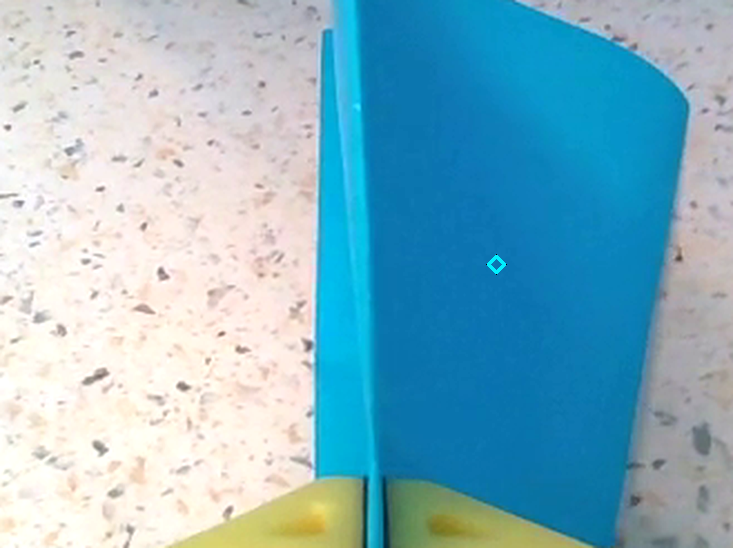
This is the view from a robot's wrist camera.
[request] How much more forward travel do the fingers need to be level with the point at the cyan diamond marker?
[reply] 2.5 in
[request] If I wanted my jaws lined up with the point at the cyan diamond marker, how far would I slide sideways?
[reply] right: 0.8 in
